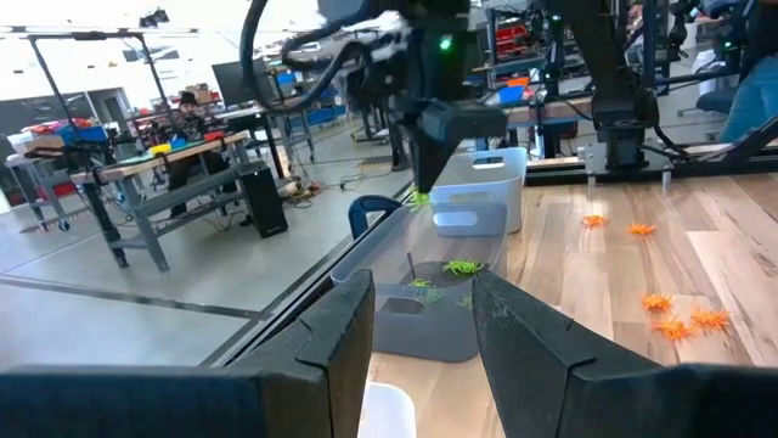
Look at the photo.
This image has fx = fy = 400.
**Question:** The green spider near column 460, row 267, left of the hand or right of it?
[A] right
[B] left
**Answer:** A

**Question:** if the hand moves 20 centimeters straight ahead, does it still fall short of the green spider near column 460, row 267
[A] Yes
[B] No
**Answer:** A

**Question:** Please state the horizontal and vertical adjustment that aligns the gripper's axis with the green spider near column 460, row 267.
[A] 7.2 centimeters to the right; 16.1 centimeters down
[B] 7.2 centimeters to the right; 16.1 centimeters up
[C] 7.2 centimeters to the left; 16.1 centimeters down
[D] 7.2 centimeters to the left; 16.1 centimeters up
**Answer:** A

